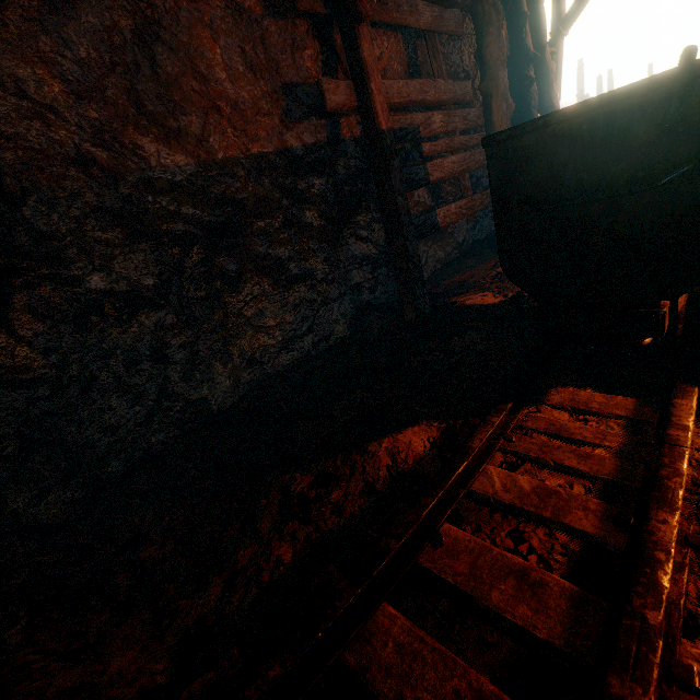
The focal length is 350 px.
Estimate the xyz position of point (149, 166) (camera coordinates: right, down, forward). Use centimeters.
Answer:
(-151, -137, 262)

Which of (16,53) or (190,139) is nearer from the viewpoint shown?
(16,53)

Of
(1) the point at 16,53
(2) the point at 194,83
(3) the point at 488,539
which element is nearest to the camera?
(3) the point at 488,539

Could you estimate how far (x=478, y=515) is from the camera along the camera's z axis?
5.05ft

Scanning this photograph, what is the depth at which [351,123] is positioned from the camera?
3.68 meters

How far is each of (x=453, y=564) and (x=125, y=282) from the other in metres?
2.75

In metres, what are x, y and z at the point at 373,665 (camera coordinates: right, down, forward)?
(0.07, 0.93, 1.03)

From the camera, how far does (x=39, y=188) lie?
2.17m

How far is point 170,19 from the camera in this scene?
2.44 m

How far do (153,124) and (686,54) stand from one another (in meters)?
3.03

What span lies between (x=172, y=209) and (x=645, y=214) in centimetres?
306

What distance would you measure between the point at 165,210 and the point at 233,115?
95 cm

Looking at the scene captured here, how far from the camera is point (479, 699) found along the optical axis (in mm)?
914

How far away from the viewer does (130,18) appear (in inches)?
92.6

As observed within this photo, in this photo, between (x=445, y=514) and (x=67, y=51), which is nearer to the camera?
(x=445, y=514)

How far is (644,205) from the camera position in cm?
156

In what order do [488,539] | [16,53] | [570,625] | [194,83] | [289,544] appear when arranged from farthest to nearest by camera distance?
[194,83]
[16,53]
[289,544]
[488,539]
[570,625]

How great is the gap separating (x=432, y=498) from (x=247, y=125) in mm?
3127

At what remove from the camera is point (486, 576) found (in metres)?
1.21

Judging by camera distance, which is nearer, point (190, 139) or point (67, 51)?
point (67, 51)

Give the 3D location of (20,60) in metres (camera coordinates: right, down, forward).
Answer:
(-1.90, -1.66, 2.01)

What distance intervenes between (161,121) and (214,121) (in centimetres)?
39

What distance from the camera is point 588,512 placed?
1349 mm
